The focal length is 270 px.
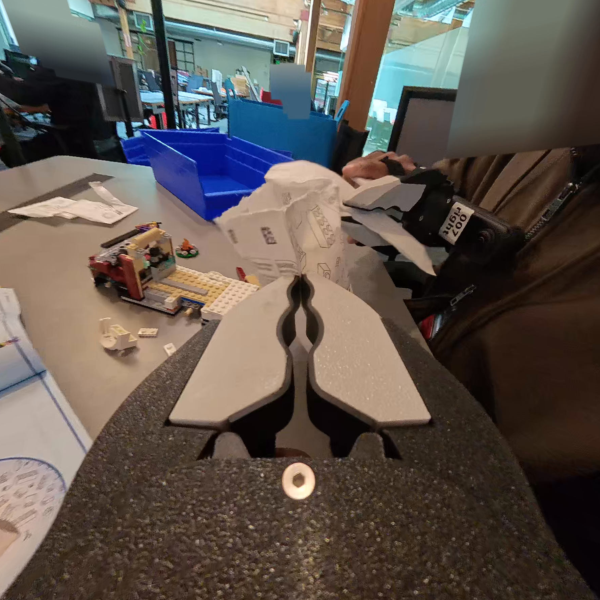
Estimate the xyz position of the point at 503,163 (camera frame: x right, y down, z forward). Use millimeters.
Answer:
(263, -175, 348)

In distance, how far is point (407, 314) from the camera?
36.0 centimetres

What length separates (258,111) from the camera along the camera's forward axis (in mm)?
926

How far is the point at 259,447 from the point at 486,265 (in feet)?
0.86

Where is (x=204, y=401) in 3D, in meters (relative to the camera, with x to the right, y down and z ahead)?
(-0.024, 0.025, 0.068)

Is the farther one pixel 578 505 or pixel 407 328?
pixel 407 328

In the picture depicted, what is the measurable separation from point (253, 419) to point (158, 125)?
546.9 centimetres

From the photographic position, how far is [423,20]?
4.41m

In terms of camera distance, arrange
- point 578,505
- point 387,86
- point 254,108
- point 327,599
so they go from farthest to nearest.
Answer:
1. point 387,86
2. point 254,108
3. point 578,505
4. point 327,599

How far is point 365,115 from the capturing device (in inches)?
63.98

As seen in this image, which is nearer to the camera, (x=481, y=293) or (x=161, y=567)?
(x=161, y=567)

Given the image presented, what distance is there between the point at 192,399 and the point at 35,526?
0.17m

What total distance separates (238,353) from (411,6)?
707.5 centimetres

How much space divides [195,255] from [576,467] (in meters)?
0.45

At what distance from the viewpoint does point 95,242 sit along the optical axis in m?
0.39

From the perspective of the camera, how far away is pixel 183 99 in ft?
14.44

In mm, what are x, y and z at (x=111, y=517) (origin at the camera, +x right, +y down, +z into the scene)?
(-31, 36, 46)

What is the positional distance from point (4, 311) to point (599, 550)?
523 millimetres

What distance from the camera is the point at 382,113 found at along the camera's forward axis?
4.21m

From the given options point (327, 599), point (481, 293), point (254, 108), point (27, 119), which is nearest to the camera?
point (327, 599)

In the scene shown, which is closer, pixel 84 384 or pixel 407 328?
pixel 84 384

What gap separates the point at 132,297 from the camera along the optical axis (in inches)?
11.78

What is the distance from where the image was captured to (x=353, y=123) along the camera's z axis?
1.64m
